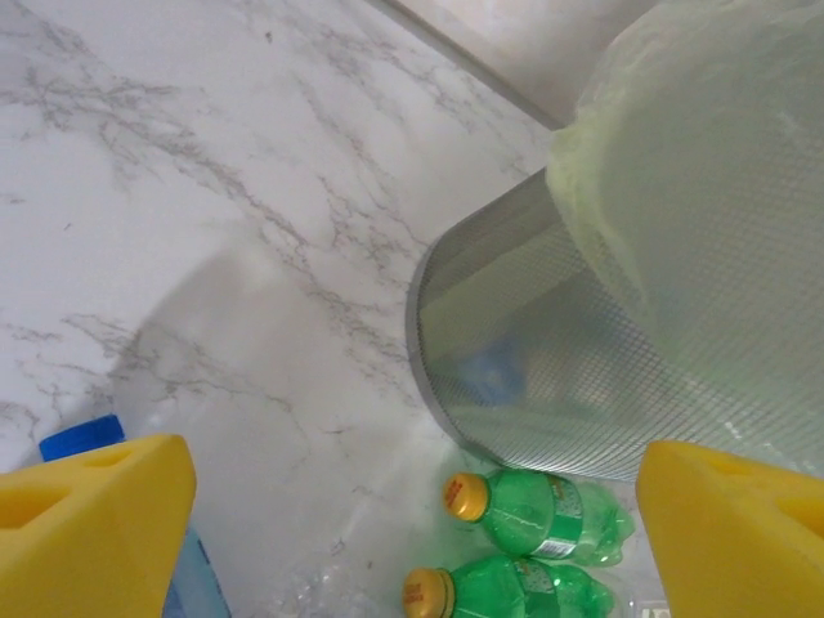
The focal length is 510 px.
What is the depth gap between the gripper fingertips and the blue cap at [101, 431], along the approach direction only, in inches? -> approximately 3.8 in
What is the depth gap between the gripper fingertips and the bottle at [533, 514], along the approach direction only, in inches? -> approximately 6.2 in
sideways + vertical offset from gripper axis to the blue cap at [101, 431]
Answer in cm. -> 14.2 cm left / 8.7 cm down
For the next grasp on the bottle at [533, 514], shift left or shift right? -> right
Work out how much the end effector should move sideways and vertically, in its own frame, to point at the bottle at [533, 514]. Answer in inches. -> 3.1 in right / 8.4 in down
